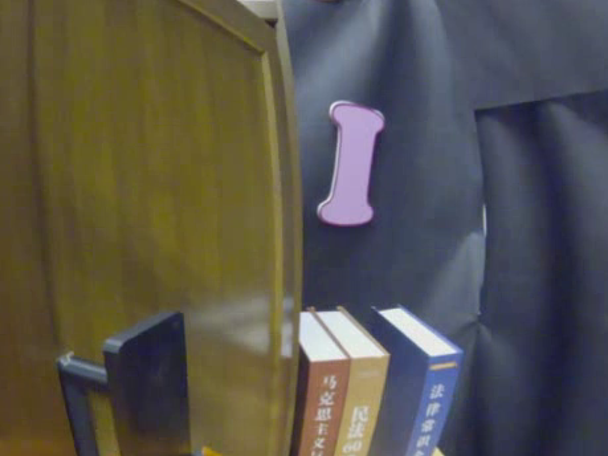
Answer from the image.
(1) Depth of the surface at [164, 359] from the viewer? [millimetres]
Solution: 110 mm
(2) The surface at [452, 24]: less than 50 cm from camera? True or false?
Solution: false
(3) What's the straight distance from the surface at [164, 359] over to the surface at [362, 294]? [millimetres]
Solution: 967 mm
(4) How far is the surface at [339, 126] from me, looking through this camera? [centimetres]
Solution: 98.9 cm
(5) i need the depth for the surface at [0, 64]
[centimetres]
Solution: 10.3 cm
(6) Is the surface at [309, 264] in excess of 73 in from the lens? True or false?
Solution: false
